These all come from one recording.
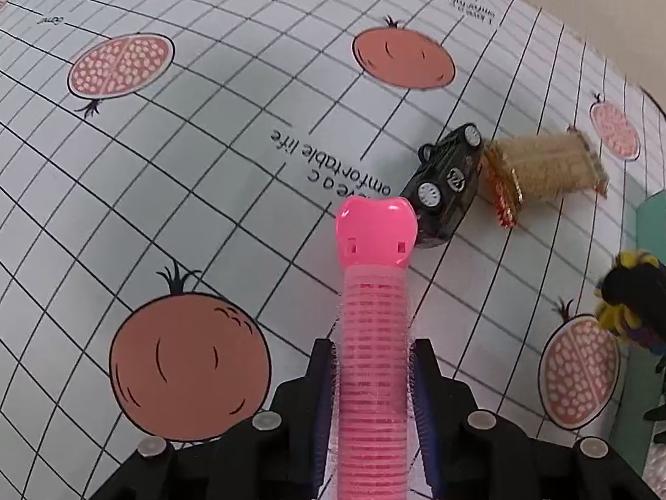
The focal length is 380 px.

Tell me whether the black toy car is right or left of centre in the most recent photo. Right.
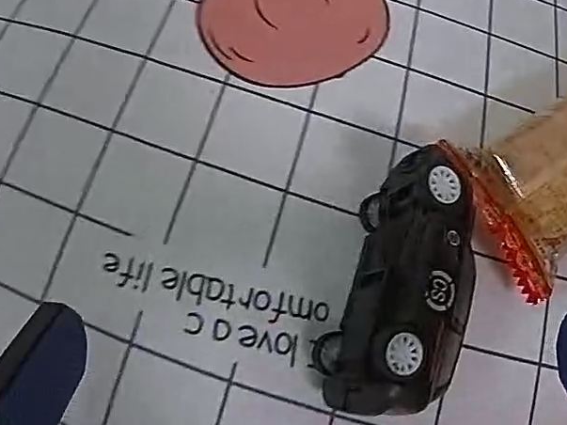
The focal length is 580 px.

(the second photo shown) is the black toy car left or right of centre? Right.
